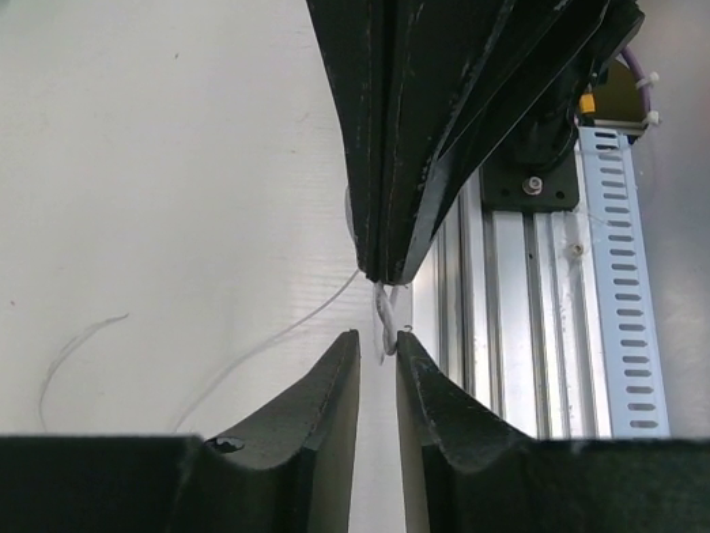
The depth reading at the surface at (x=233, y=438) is 0.078 metres.
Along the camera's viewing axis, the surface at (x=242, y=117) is 0.399 metres out.
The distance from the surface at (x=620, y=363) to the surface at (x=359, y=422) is 0.178 metres.
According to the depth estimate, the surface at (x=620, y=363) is 0.344 metres from the camera.
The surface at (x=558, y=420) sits 0.331 metres from the camera.
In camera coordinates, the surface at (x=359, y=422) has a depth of 0.329 metres.
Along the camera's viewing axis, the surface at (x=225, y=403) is 0.331 metres out.
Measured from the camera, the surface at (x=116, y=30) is 0.422 metres away.
